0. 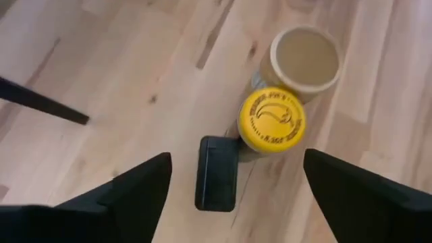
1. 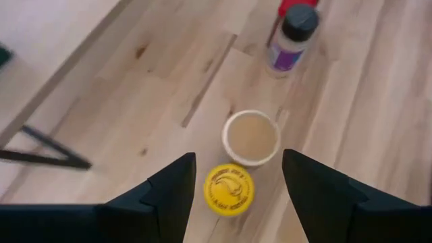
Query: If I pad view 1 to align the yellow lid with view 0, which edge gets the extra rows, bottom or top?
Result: Bottom
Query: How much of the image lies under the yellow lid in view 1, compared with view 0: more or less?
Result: Less
